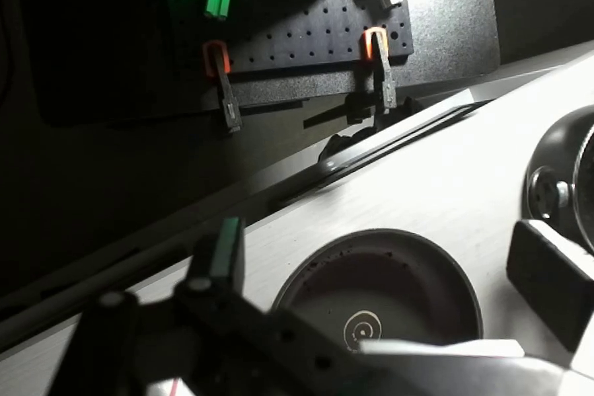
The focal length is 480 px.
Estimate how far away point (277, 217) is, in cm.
66.5
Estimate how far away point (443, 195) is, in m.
0.721
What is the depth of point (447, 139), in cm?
72.3
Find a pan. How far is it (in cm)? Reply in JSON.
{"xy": [421, 301], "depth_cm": 68.8}
